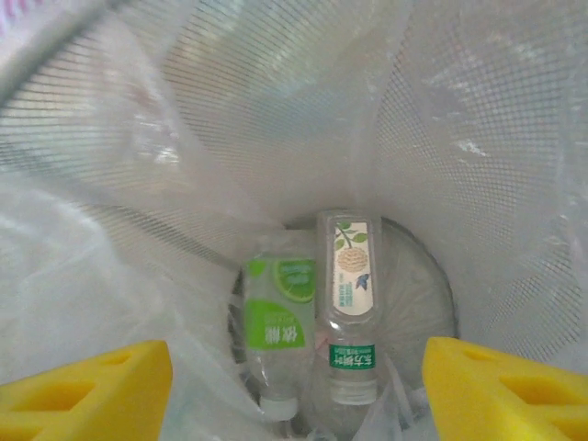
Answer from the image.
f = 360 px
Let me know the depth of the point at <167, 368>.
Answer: 3.6 inches.
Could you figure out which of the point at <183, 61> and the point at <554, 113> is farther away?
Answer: The point at <183, 61>.
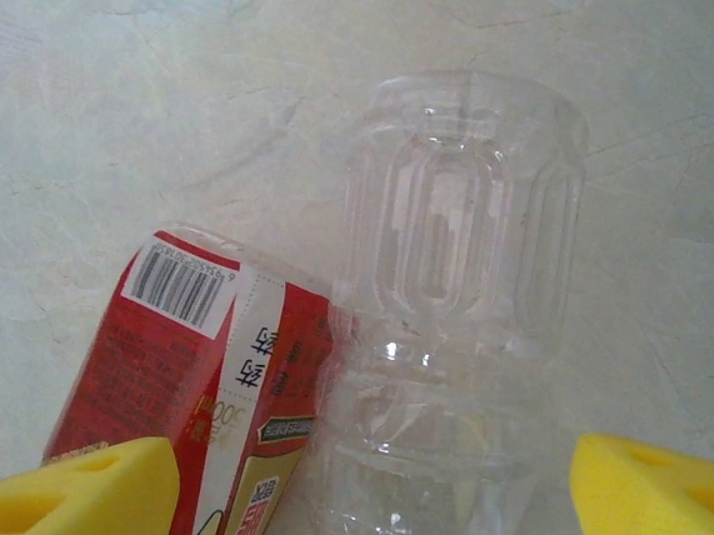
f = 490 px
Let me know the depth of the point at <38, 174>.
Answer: 10.0 inches.
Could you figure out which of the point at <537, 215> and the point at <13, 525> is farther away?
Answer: The point at <537, 215>.
